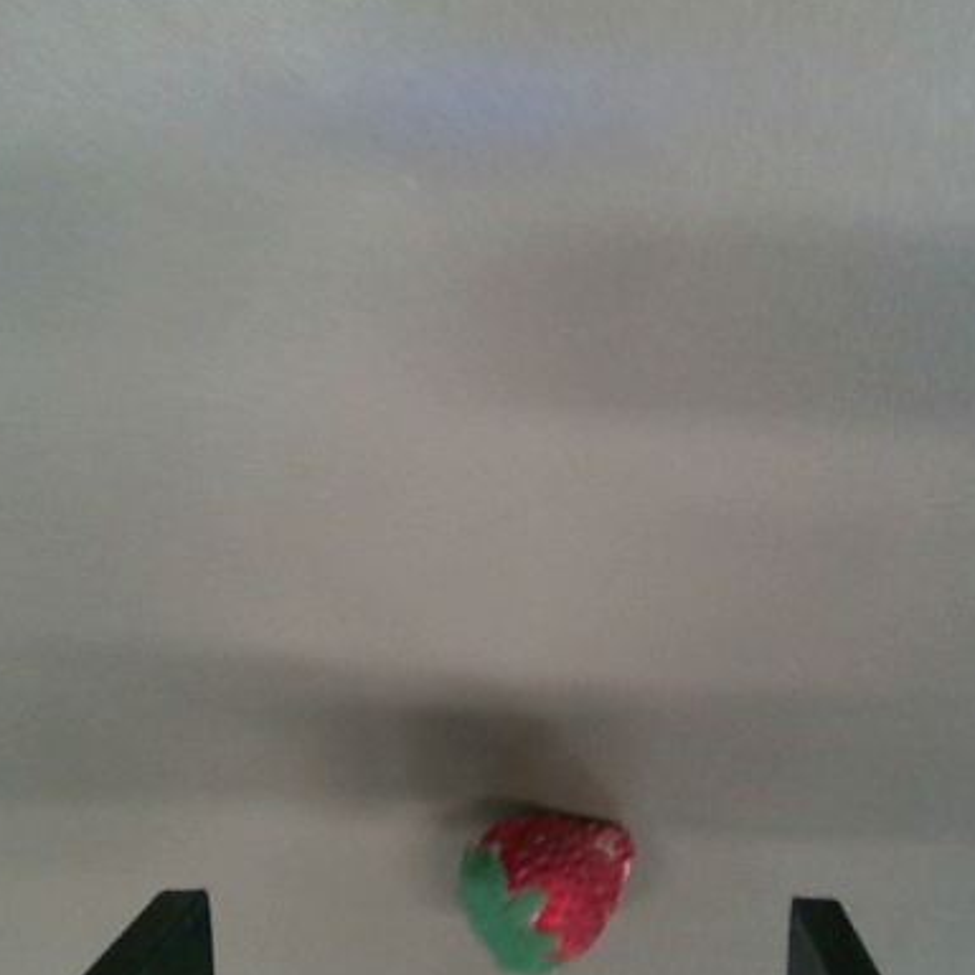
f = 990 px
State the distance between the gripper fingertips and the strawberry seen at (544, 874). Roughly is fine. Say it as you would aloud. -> three centimetres
